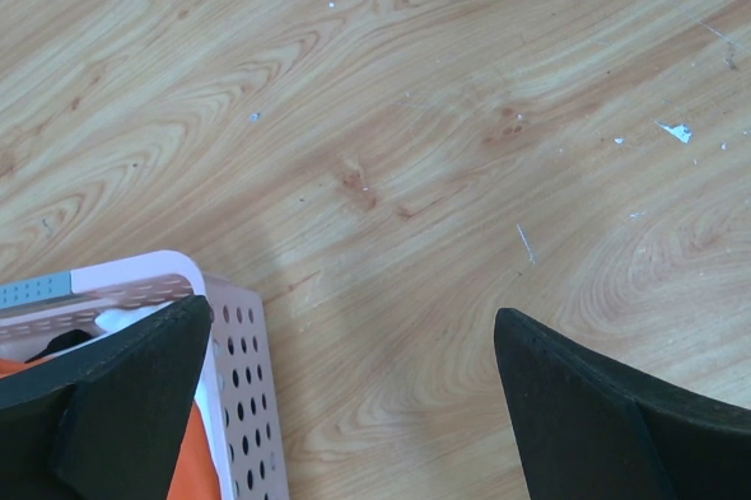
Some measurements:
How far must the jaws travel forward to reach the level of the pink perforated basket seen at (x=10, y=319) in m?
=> 0.050 meters.
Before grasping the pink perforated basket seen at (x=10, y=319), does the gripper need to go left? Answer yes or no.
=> Yes.
